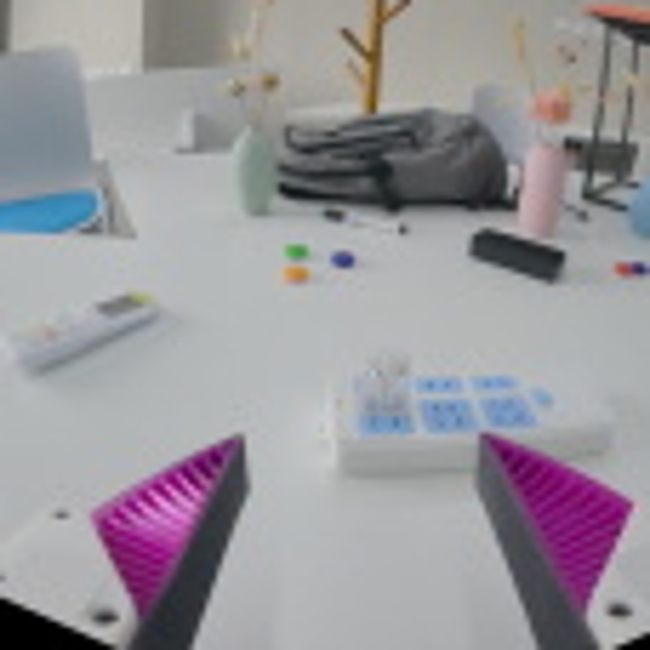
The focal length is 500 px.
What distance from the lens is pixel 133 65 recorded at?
2.322 metres

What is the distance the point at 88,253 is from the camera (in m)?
0.649

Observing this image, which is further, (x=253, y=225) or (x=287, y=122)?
(x=287, y=122)

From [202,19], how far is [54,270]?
2605 mm

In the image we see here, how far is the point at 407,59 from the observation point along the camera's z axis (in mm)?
2650

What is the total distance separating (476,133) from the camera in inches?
34.33

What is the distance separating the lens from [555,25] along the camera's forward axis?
2434 millimetres

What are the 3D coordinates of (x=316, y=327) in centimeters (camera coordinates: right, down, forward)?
(-0.9, 0.3, 50.5)

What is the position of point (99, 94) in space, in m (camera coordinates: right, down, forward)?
(-0.840, -0.801, 1.539)

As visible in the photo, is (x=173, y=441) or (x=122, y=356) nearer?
(x=173, y=441)

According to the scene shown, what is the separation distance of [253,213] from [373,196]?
21.8 centimetres

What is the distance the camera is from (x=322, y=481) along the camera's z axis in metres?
0.326

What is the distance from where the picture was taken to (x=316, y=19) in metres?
2.510

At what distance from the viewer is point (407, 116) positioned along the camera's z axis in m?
0.893

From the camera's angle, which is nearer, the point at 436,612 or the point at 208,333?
the point at 436,612

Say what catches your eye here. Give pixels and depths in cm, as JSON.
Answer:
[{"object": "black block", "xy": [521, 253], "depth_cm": 62.3}, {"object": "white remote", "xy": [88, 333], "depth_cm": 43.4}]

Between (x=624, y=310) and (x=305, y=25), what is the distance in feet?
8.778

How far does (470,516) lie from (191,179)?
96.2 cm
